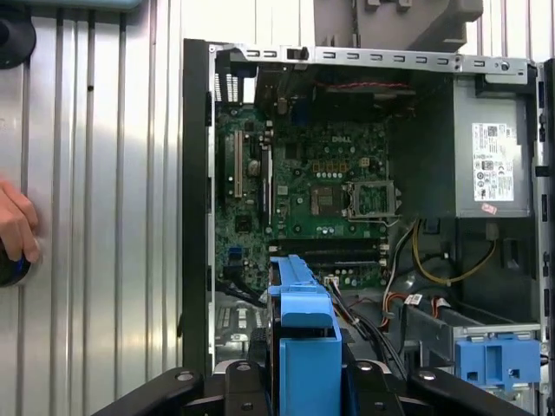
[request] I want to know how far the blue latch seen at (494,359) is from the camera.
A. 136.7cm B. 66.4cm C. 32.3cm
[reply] C.
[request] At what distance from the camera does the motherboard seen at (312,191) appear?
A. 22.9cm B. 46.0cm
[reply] B.
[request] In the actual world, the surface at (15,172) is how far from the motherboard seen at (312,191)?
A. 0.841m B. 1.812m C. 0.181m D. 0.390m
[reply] D.
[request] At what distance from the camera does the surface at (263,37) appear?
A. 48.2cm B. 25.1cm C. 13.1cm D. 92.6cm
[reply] A.
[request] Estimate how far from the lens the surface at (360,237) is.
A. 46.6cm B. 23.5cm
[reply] A.
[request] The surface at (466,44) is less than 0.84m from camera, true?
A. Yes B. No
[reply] A.
